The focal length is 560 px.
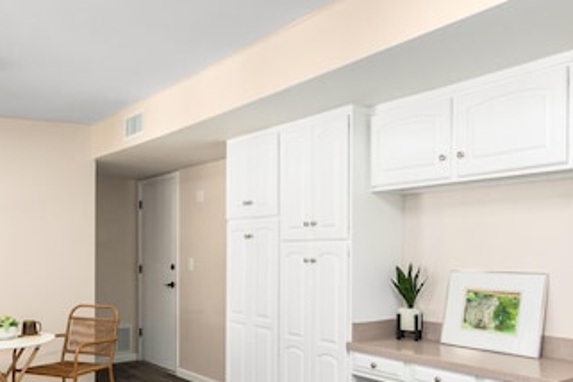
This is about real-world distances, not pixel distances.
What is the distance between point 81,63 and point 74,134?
1767 millimetres

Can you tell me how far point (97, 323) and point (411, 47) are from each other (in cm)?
292

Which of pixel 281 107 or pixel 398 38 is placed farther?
pixel 281 107

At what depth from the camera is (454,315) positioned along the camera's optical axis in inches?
126

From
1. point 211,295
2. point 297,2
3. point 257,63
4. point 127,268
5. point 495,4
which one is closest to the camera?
point 495,4

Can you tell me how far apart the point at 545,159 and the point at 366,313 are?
128 centimetres

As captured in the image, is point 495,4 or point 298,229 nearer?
point 495,4

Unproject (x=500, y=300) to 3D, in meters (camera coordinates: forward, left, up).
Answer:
(3.02, -1.10, -0.58)

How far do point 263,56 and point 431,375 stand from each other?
1.88m

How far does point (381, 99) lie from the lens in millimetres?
3307

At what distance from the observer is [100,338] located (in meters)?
3.96

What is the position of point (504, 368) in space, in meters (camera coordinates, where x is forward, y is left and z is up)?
(2.56, -0.96, -0.80)

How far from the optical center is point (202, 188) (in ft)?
17.6

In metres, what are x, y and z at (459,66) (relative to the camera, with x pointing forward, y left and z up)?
(2.76, -0.77, 0.55)

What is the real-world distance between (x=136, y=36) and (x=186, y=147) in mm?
1611

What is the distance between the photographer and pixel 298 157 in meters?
3.71

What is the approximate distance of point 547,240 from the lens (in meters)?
2.94

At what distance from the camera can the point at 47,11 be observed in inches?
103

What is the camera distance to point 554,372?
2.50m

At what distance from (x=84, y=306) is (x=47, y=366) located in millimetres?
656

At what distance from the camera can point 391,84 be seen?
3.02 meters

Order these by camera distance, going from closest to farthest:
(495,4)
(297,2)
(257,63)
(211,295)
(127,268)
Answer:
(495,4)
(297,2)
(257,63)
(211,295)
(127,268)

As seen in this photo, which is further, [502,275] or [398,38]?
[502,275]
